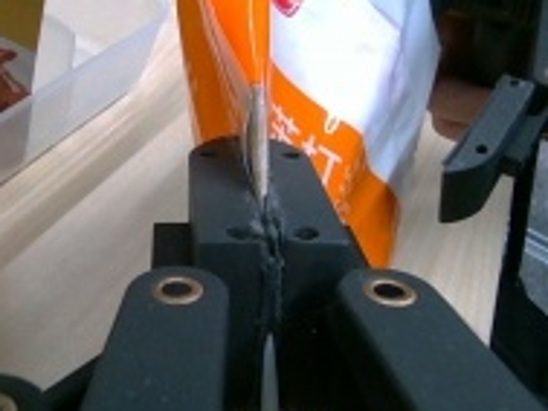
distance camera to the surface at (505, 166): 18.7 centimeters
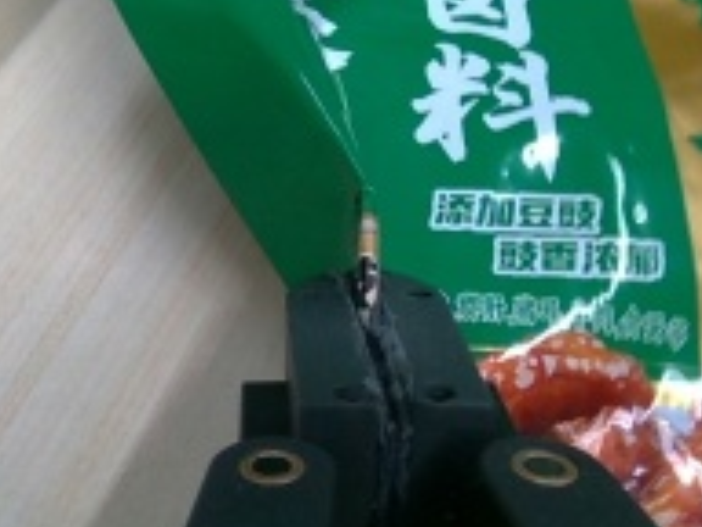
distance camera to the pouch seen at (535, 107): 12.2 centimeters
